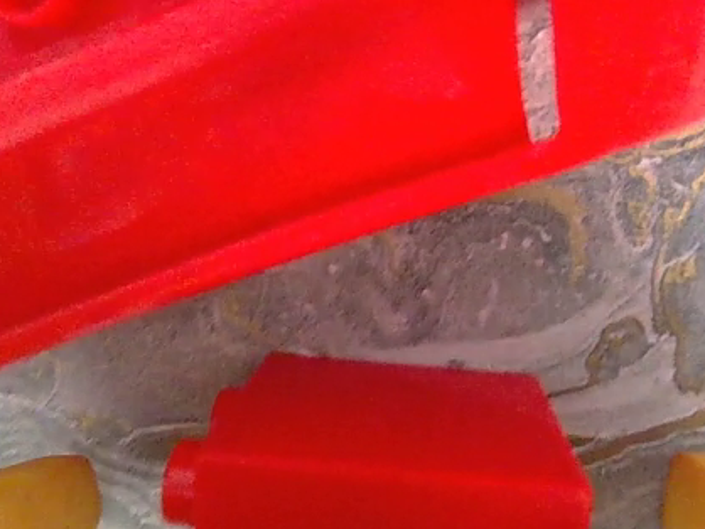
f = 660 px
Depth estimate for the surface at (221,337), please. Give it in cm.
9.6
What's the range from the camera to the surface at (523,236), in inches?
3.5
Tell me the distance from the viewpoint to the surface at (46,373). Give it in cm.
10.0
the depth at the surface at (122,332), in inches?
3.9
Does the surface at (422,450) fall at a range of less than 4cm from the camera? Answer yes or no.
no
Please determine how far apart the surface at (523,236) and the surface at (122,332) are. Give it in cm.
5.9
